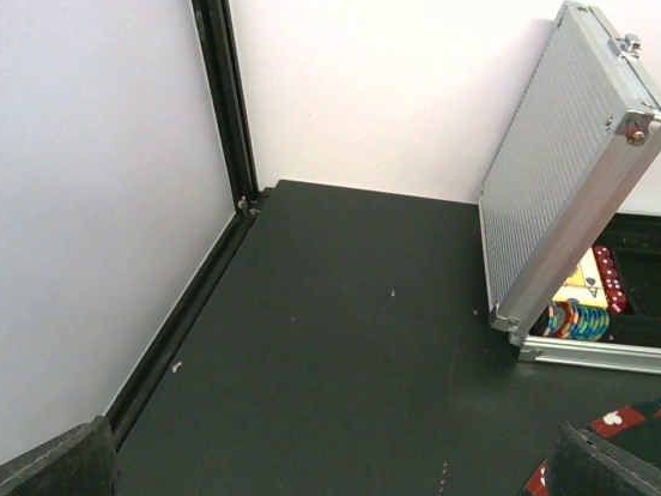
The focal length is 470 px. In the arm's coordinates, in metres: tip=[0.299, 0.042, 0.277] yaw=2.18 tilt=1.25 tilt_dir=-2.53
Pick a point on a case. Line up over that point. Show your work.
Case: at (593, 121)
Where the gripper would land: below the image
Gap right in the image ≈ 0.167 m
Gap up in the image ≈ 0.250 m
Image right, in the arm's axes = (cos(yaw), sin(yaw)) = (cos(2.18), sin(2.18)) = (-0.572, 0.820)
Image up, in the arm's axes = (-sin(yaw), cos(yaw)) = (-0.820, -0.572)
Move = gap right × image right + gap up × image up = 0.167 × (-0.572, 0.820) + 0.250 × (-0.820, -0.572) = (-0.301, -0.006) m
New position = tip + move = (0.299, 0.042) + (-0.301, -0.006) = (-0.002, 0.036) m
Length of the move = √((-0.301)² + (-0.006)²) = 0.301 m
Already lined up (within 0.02 m)? 0.301 ≥ 0.02, so no
